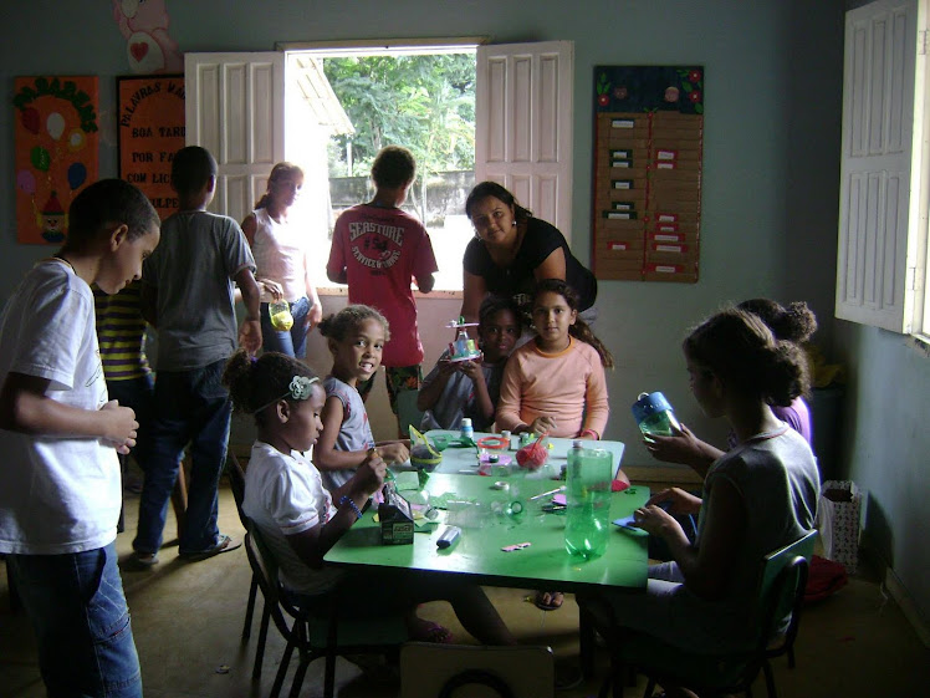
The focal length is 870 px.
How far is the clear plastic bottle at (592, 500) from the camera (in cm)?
204.5
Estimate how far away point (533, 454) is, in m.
2.709
